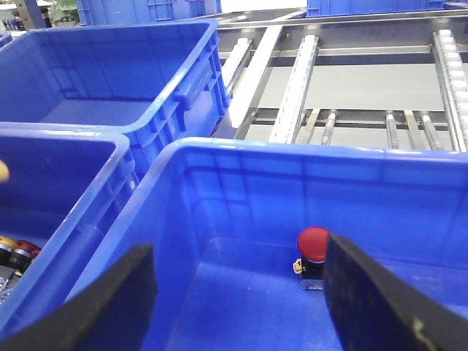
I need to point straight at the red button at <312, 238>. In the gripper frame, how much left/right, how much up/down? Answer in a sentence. To line the gripper up with the red button at <312, 238> in its own frame, it should move 7.6 cm right and 11.6 cm down.
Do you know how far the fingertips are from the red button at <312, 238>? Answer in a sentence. The straight-line distance between the gripper tips and the red button at <312, 238> is 24.7 cm.
